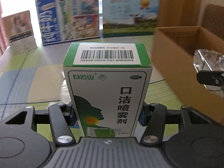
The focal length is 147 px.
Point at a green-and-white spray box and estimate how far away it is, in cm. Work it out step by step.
Location: (108, 86)
Opposite edges: (68, 89), (147, 90)
Apparent span = sqrt((147 - 68)^2 + (90 - 89)^2) = 79 px
True span: about 5.1 cm
Distance = focal length * true span / apparent span = 147 * 5.1 / 79 = 9.5 cm
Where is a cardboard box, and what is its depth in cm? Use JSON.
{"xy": [179, 47], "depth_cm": 31.6}
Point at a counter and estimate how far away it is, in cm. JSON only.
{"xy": [19, 78], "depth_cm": 42.1}
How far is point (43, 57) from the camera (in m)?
0.530
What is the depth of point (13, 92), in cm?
36.5
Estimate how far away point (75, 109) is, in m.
0.103
